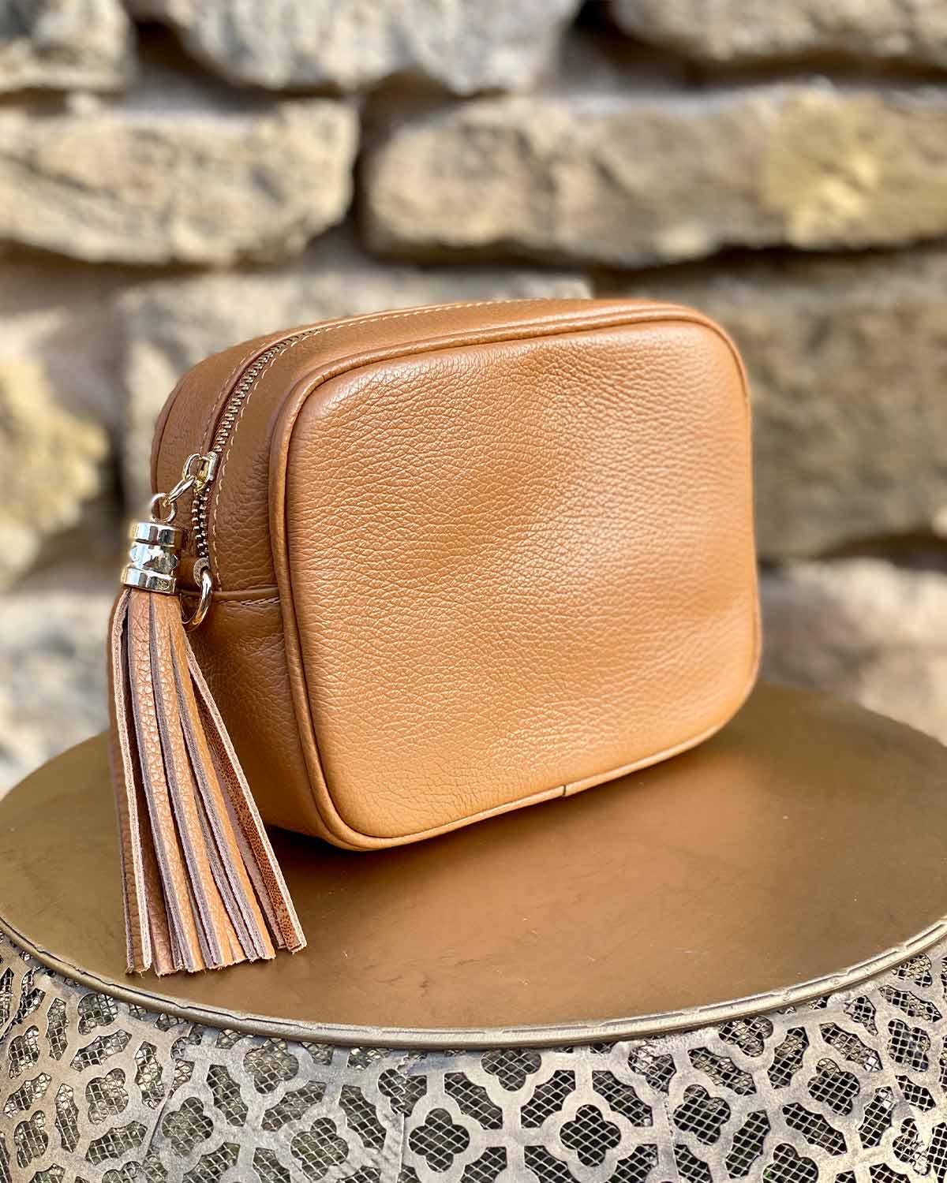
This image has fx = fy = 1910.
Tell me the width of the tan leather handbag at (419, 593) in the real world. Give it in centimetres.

22.9 centimetres.

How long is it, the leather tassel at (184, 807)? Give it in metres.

0.128 metres.

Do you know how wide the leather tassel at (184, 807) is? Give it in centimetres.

3.7 centimetres.

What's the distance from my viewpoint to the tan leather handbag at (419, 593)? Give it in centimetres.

56.5 centimetres.

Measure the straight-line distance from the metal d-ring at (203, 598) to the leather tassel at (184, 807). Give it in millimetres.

62 millimetres.

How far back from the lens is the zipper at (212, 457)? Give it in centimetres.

56.2 centimetres.

